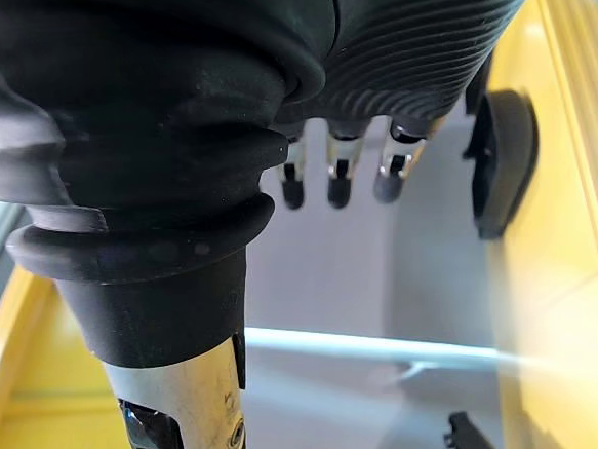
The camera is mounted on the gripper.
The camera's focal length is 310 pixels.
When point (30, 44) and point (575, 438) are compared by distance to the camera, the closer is point (30, 44).
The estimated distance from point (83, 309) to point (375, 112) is 102 mm.
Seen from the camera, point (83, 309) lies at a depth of 71 mm.
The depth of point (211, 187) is 63 mm.
